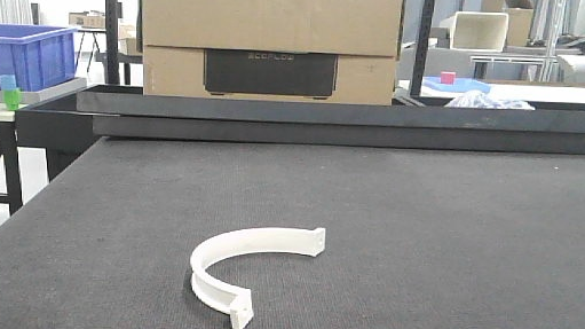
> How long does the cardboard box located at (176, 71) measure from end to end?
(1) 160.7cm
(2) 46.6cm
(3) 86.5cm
(2) 46.6cm
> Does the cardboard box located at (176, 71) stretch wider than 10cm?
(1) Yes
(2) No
(2) No
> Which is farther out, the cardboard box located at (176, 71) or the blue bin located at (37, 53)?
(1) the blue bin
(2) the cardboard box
(1) the blue bin
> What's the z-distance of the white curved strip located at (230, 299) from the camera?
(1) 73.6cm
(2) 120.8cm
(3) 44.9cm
(3) 44.9cm
